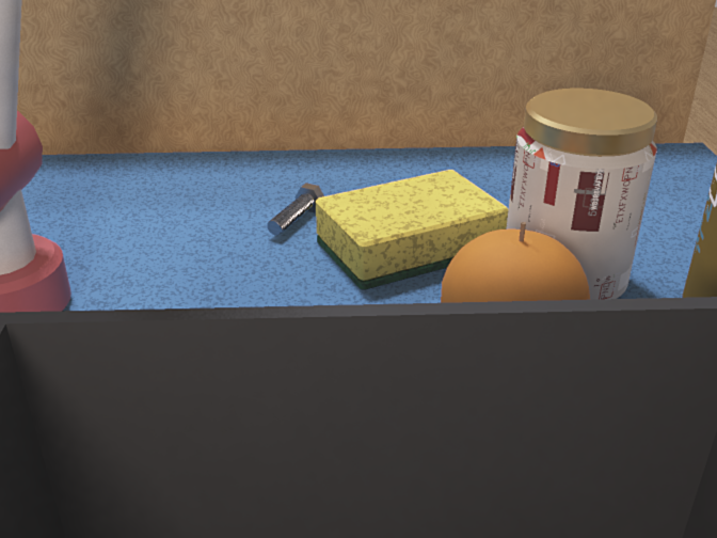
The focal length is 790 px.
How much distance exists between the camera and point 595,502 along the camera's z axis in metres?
0.310

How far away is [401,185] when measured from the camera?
0.544 metres

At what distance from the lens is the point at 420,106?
729mm

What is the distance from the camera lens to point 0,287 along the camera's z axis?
1.417ft

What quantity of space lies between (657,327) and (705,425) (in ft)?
0.171

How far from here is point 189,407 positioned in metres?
0.276

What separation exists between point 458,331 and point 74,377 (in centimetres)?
13.1

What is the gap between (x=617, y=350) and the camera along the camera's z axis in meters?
0.272

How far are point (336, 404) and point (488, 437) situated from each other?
0.058 meters

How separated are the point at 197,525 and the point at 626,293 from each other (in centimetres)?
30.5

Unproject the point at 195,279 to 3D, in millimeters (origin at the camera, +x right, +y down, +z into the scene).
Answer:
(-104, 6, 503)

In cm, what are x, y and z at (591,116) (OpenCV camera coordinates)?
(12.7, -8.3, 43.2)

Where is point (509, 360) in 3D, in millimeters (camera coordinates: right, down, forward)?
(52, 31, 272)

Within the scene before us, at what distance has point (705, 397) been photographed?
0.285 metres

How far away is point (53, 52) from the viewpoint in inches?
27.03

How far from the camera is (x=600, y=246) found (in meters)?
0.447

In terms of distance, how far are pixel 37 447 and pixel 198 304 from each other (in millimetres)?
203

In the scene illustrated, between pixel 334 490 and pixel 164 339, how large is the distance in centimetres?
9.1
